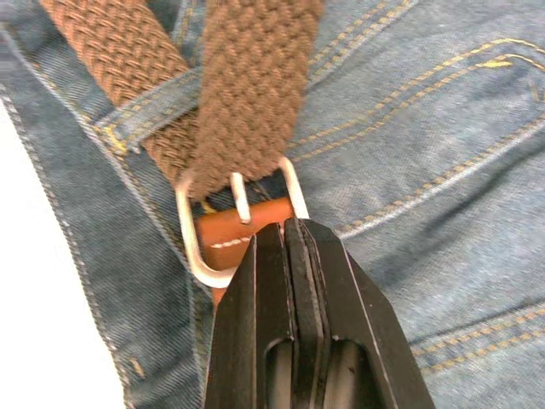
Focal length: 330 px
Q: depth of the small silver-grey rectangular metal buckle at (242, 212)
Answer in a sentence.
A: It's roughly 9.9cm from the lens.
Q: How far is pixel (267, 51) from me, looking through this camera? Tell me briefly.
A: About 8.8cm from the camera.
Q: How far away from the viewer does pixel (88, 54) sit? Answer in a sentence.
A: I'd estimate 10.6cm.
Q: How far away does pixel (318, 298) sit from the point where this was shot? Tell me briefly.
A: Somewhere near 6.3cm.
